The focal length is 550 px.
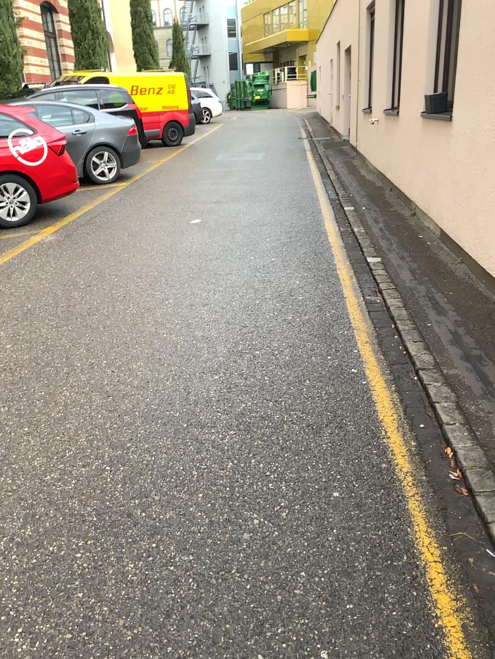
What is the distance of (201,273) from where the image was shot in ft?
15.3

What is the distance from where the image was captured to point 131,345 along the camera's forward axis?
11.4 feet

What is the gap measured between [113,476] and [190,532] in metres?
0.48

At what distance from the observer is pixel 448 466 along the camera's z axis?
2326 millimetres

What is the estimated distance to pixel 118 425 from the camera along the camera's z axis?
2.67 metres

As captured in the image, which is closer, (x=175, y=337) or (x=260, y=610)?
(x=260, y=610)

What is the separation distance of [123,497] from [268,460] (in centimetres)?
63

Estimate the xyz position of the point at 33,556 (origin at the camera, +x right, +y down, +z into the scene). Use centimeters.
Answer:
(-75, 82, 192)

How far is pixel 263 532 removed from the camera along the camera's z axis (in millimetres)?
2000

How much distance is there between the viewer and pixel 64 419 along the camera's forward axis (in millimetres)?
2717

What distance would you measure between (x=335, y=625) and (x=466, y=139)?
3920mm

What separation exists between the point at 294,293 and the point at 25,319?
78.2 inches

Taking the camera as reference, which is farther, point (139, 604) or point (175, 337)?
point (175, 337)

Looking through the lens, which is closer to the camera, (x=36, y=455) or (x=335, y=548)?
(x=335, y=548)

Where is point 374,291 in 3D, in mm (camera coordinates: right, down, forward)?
(1001, -247, 4305)

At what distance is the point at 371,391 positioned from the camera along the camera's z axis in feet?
9.55

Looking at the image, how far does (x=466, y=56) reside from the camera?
4254mm

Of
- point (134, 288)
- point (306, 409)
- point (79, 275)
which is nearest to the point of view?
point (306, 409)

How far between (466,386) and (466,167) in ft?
7.74

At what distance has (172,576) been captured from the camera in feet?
6.01

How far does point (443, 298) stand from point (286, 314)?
1130mm

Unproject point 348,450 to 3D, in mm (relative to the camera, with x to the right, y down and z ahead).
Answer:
(454, 574, 2449)

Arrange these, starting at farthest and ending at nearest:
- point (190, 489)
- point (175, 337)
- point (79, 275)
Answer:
point (79, 275) → point (175, 337) → point (190, 489)
